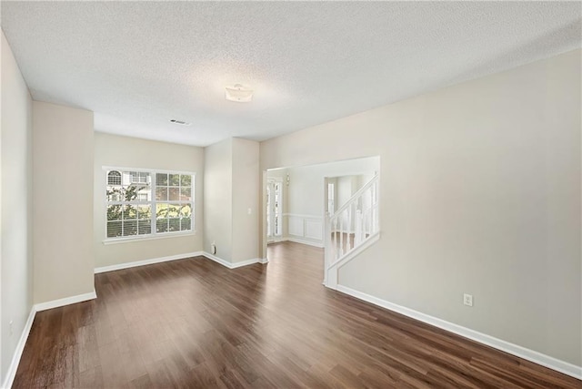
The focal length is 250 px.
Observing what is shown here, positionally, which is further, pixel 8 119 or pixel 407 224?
pixel 407 224

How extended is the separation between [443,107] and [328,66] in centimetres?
145

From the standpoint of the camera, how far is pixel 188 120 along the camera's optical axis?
392cm

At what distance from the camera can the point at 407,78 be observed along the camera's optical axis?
254 cm

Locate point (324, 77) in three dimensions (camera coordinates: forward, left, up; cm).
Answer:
(252, -34, 118)

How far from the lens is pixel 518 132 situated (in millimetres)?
2295

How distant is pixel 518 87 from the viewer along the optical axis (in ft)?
7.58

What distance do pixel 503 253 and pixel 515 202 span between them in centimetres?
50

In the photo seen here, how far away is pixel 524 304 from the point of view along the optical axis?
226 cm

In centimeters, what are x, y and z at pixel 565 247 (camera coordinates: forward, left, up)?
(207, -229, -44)

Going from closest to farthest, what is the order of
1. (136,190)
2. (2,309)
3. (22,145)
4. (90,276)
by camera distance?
(2,309) < (22,145) < (90,276) < (136,190)

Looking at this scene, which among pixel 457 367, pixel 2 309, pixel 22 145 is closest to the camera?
pixel 2 309

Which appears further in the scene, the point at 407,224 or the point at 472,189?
the point at 407,224

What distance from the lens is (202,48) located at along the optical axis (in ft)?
6.57

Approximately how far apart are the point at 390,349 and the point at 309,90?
2786mm

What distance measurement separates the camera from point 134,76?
8.06 ft

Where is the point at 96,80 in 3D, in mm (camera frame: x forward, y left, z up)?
(2553, 1998, 1170)

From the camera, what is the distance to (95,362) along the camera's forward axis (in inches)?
85.3

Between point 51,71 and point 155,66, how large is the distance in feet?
3.45

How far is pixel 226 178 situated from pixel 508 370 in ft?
15.7

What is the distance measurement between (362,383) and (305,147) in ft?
11.2

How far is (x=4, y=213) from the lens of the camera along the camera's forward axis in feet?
6.09

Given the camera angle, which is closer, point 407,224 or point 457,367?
point 457,367
